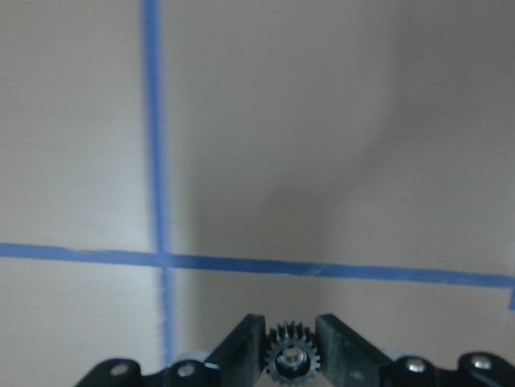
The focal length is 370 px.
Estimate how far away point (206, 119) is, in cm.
23.4
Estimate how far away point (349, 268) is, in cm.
25.5
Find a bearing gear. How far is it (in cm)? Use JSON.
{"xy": [302, 358], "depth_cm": 12.3}
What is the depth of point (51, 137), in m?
0.238
